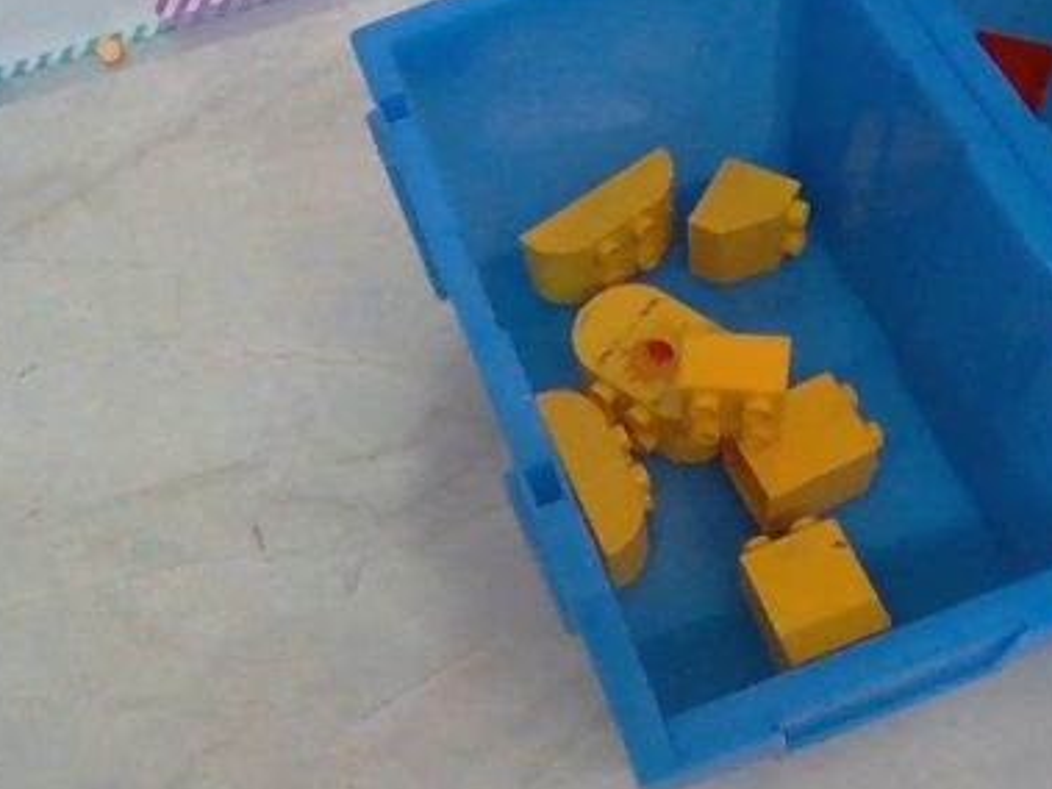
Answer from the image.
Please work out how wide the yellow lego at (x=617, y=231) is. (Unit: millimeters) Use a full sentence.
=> A grasp on the yellow lego at (x=617, y=231) requires a jaw opening of about 33 millimeters.
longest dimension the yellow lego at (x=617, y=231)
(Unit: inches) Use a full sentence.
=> The length of the yellow lego at (x=617, y=231) is about 2.3 inches.
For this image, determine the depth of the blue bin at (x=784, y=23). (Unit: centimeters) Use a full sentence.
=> The blue bin at (x=784, y=23) appears at a camera distance of 36.5 centimeters.
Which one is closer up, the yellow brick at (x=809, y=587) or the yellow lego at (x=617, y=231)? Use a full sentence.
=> The yellow brick at (x=809, y=587) and the yellow lego at (x=617, y=231) differ in depth, and the closer of them is the yellow brick.
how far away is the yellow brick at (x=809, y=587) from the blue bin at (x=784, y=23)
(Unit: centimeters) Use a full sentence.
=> Going straight from the blue bin at (x=784, y=23) to the yellow brick at (x=809, y=587) covers 19.2 centimeters.
